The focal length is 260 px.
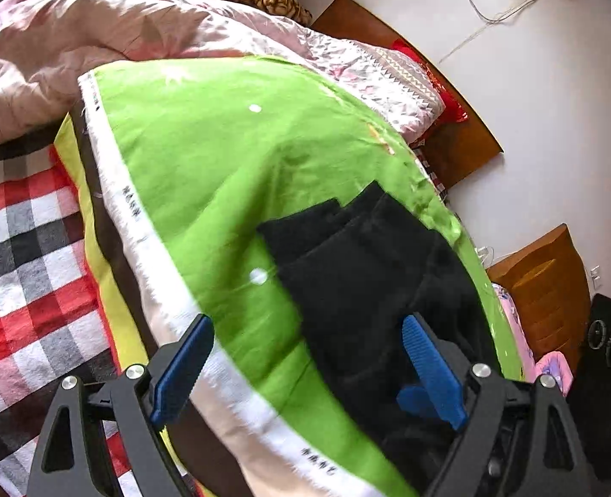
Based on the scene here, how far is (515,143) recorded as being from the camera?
109.4 cm

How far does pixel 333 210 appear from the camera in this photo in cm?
19.7

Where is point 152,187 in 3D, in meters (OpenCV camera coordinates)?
(-0.098, -0.039, 0.145)

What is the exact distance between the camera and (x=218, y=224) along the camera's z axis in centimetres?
15.1

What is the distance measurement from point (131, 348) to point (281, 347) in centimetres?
13.6

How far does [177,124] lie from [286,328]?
6.58 inches

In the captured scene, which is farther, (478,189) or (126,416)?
(478,189)

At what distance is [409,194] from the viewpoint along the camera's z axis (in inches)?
11.55

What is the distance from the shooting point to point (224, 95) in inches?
8.13

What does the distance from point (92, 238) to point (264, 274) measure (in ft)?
0.556

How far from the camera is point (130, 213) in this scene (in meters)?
0.137

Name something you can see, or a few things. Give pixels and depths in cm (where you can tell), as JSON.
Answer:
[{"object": "pink quilt", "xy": [75, 51]}, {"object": "red plaid sheet", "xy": [20, 265]}, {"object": "bright green cloth", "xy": [225, 158], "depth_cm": 17.2}, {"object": "black pants", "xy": [374, 274], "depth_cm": 17.5}, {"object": "wooden headboard", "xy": [470, 144], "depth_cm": 123.6}]

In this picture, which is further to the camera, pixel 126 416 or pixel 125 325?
pixel 125 325

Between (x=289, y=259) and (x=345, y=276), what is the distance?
3.8cm

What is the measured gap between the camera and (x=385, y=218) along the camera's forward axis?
8.03 inches

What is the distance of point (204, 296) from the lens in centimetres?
13.1

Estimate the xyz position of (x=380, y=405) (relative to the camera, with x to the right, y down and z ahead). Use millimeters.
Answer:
(44, 94, 133)

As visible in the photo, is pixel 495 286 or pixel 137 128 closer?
pixel 137 128
